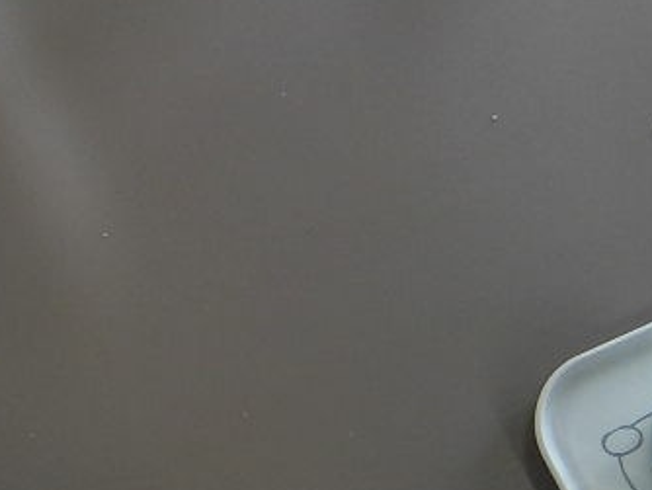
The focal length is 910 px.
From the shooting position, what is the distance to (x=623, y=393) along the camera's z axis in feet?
1.406

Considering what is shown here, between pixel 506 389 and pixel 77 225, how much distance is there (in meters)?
0.222

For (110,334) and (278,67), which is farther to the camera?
(278,67)

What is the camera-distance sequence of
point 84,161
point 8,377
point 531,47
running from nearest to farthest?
point 8,377 → point 84,161 → point 531,47

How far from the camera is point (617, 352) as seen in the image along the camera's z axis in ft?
1.415

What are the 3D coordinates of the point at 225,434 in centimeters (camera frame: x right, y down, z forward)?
(-4.6, 8.8, 41.5)

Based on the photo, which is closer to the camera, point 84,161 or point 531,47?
point 84,161

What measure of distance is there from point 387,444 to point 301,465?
0.041m

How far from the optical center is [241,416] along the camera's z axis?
1.373 ft

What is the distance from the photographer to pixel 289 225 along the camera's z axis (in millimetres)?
451

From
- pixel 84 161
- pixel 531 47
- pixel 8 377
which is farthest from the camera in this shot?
pixel 531 47

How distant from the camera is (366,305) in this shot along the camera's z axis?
1.441ft

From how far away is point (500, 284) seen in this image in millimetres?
445

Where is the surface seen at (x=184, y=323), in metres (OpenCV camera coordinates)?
(-0.068, 0.038, 0.432)

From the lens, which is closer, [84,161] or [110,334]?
[110,334]

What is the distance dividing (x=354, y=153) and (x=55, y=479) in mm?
216

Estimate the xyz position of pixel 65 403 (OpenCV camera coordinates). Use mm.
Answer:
(-123, 75, 416)

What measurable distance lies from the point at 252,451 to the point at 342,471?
0.042m

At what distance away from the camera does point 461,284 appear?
1.459ft

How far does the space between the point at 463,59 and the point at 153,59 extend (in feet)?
0.527

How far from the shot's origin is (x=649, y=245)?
45.5 cm

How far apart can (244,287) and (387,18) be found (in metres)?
0.164

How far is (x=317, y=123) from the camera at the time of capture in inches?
18.49
